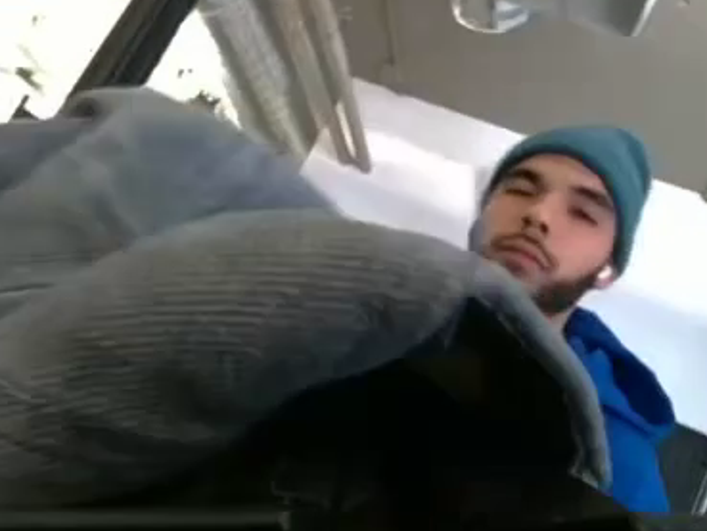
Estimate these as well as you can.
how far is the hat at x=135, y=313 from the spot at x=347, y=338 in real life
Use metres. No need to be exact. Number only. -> 0.03
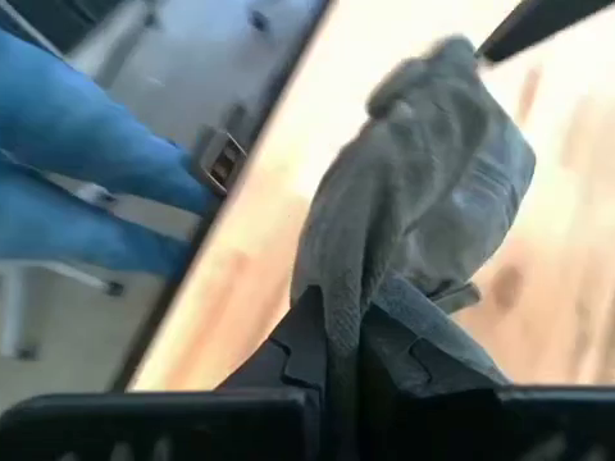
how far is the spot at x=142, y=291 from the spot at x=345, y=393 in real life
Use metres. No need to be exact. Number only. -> 1.33
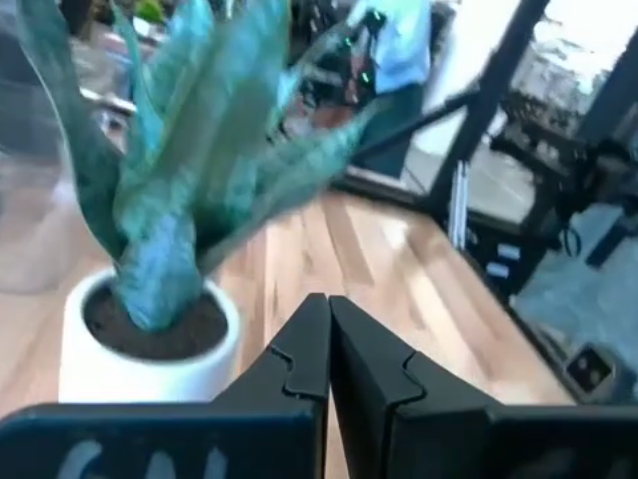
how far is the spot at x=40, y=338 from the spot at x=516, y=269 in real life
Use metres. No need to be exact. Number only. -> 0.87
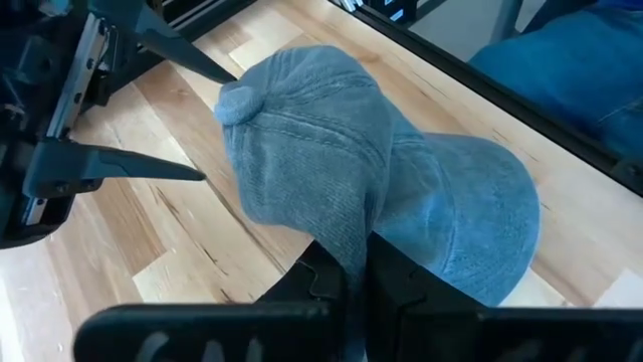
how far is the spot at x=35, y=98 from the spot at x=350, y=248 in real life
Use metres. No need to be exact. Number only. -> 0.18
